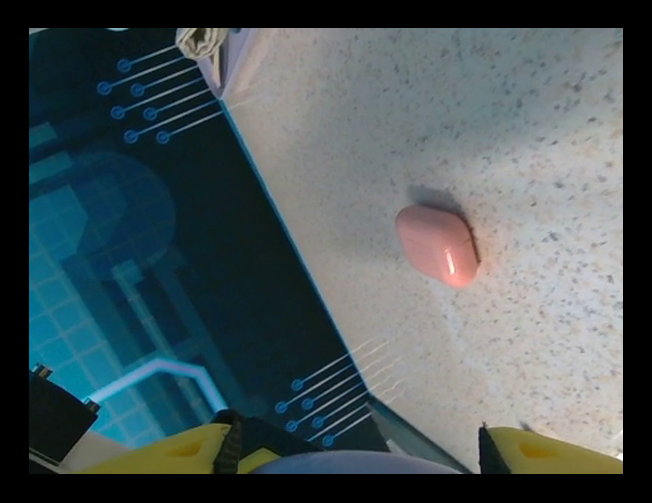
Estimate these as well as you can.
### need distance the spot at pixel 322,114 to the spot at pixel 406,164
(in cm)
10.9 centimetres.

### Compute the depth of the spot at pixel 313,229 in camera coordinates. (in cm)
57.5 centimetres.

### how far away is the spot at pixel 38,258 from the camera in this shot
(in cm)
69.7 centimetres.

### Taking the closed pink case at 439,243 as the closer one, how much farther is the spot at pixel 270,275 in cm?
51.6 centimetres.

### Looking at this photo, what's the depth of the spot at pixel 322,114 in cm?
37.9 centimetres.

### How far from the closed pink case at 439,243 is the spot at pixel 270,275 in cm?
53.8 centimetres.

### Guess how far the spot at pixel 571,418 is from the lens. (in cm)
25.9 centimetres.

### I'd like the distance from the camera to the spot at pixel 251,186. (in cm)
77.1 centimetres.

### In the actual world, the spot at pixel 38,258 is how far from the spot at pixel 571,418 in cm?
69.2 centimetres.

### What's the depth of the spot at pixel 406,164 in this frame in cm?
29.7 centimetres.

